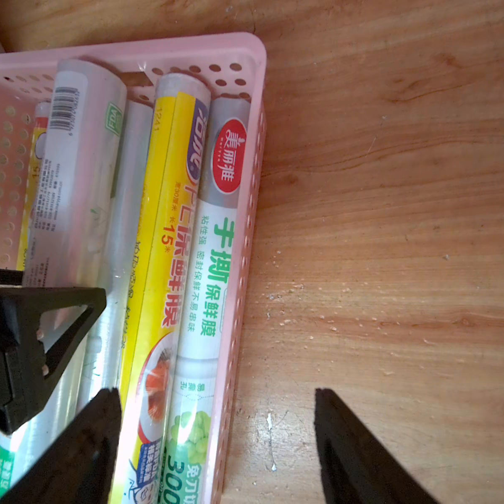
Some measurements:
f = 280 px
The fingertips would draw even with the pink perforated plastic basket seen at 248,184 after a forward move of 10 centimeters.
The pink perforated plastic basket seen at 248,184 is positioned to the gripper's right.
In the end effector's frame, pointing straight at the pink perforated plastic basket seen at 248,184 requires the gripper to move up.
